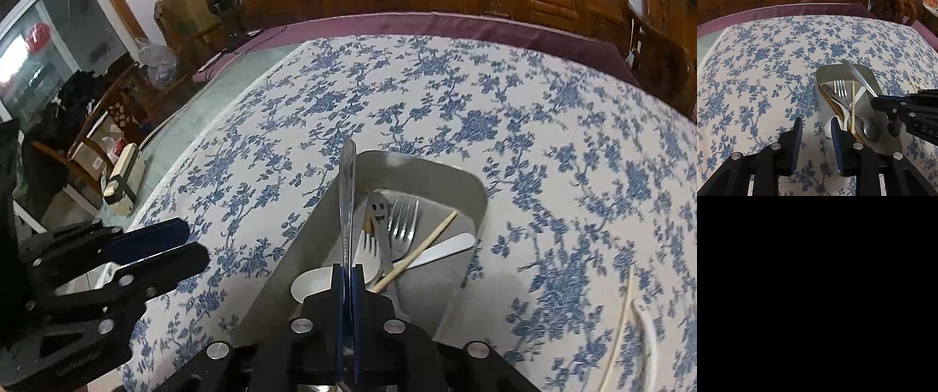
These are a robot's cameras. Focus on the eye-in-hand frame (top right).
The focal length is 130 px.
The segment joining the metal spoon at (871,131) and the blue-flowered tablecloth at (765,62) has a length of 312 mm.
The metal spoon at (871,131) is at a depth of 243 mm.
In this photo, of the blue-flowered tablecloth at (765,62) and the metal tray at (824,70), the one closer to the camera is the metal tray.
From the lens, the wooden chopstick at (853,107) is about 262 mm away.
Of the two, the fork at (840,88) and pixel (921,67), the farther is pixel (921,67).
The vector from the fork at (840,88) to the wooden chopstick at (853,107) has a length of 55 mm.
Pixel (818,71) has a depth from the camera of 261 mm.
The distance of pixel (818,71) from the metal tray at (824,70) is about 14 mm.
